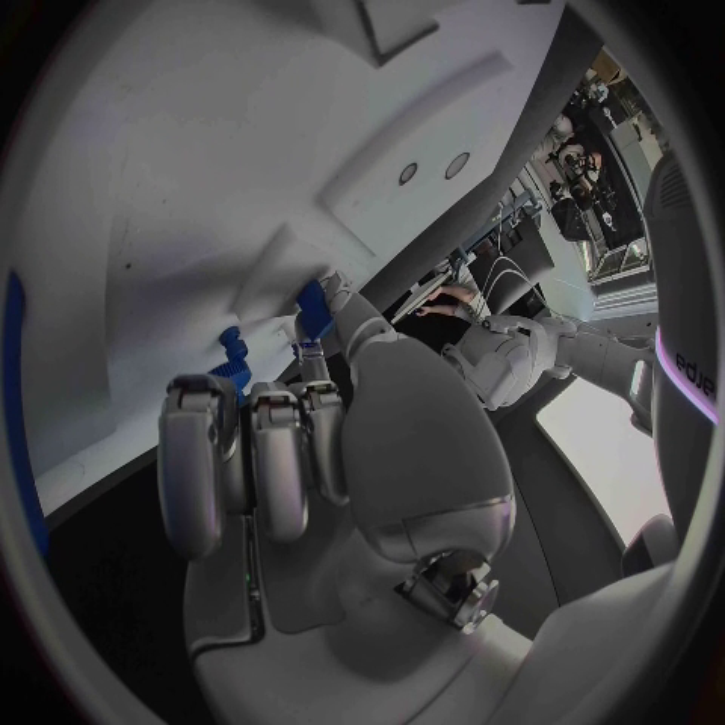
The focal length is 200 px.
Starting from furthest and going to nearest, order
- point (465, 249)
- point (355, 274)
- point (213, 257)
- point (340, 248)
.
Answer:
point (465, 249)
point (355, 274)
point (340, 248)
point (213, 257)

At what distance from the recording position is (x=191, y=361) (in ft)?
0.333

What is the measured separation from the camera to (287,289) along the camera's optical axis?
0.367 ft

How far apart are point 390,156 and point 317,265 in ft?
0.207

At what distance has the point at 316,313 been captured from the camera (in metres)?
0.120

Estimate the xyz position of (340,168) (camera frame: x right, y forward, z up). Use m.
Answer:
(-0.007, 0.071, 0.066)

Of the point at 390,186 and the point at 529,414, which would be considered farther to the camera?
the point at 529,414

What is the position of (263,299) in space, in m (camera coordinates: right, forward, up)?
(-0.051, 0.102, 0.027)

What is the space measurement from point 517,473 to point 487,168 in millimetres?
2231

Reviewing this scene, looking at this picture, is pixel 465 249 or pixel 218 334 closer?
pixel 218 334

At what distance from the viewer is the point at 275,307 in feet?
0.389

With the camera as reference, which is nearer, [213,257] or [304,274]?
[213,257]

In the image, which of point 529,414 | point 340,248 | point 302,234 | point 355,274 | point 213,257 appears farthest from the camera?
point 529,414

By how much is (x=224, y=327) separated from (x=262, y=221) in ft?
0.201

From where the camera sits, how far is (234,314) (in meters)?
0.104

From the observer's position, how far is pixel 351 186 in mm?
75

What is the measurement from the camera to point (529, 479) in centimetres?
134.5

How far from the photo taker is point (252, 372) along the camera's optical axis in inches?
8.24

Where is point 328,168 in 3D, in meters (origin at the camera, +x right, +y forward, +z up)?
(-0.011, 0.068, 0.063)

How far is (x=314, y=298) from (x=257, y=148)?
0.080 m

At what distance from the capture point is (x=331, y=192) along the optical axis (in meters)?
0.078

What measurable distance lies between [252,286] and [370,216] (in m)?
0.072

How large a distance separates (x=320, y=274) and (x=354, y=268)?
43 mm
